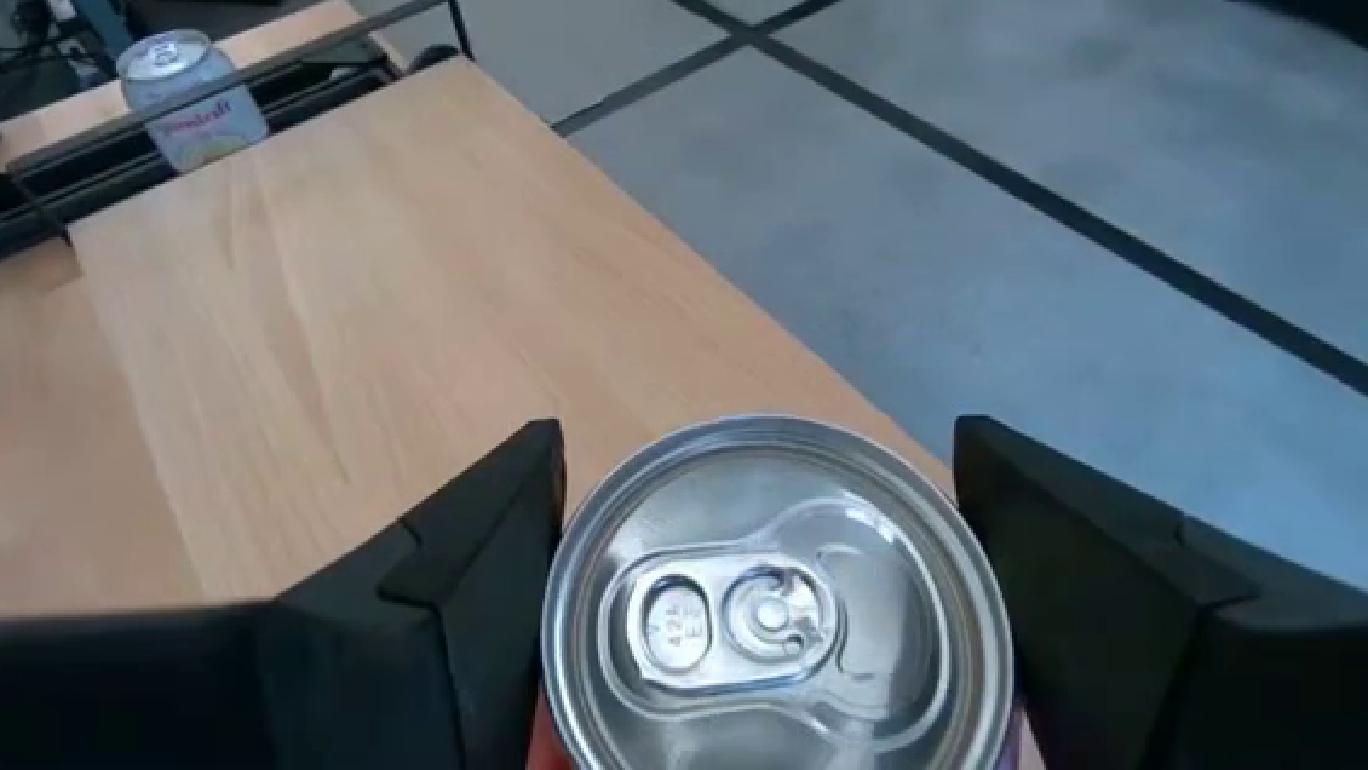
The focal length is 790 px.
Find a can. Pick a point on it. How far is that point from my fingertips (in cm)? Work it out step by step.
Where the fingertips would meet: pixel (756, 469), depth ≈ 10.9 cm
Can: pixel (773, 623), depth ≈ 8.4 cm
Ahead = object depth - fingertip depth = 8.4 - 10.9 = -2.5 cm
Right of the fingertips ≈ -0.1 cm
Down from the fingertips ≈ 1.2 cm
Total distance = sqrt(ahead^2 + right^2 + down^2) = sqrt((-2.5)^2 + (-0.1)^2 + 1.2^2) = 2.8 cm
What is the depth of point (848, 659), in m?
0.08
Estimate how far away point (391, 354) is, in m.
0.28
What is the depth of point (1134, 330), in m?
1.37
